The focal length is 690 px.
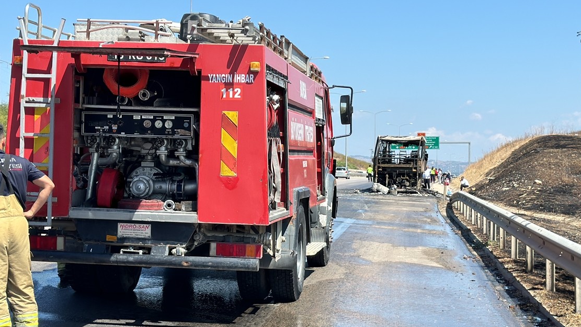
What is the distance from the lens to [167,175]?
7161 millimetres

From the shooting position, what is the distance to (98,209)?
6712 mm

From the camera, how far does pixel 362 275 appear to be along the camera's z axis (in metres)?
10.1

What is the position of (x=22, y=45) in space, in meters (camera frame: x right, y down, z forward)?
(-2.57, -1.13, 6.59)

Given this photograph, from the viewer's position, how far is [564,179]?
86.0 feet

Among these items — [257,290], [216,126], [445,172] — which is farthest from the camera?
[445,172]

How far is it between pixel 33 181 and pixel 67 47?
4.33 ft

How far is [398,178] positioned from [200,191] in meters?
30.8

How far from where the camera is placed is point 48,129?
672cm

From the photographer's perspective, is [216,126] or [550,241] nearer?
[216,126]

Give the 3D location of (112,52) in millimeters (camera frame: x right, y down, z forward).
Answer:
(-1630, -1018, 6296)

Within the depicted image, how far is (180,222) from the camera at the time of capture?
6602 mm

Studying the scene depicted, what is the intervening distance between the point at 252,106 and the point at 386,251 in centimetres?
706

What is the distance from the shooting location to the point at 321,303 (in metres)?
8.03

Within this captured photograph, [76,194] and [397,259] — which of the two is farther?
[397,259]

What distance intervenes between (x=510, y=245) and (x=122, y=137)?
8556mm

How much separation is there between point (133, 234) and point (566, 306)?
15.3 ft

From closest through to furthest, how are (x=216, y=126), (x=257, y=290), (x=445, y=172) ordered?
(x=216, y=126), (x=257, y=290), (x=445, y=172)

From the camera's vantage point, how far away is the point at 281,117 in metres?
7.58

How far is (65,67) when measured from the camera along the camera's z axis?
6709 millimetres

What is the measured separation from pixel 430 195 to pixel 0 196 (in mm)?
32074

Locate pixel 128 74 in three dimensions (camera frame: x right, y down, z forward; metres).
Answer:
(-1.63, -0.90, 6.97)

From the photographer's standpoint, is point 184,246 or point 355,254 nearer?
point 184,246
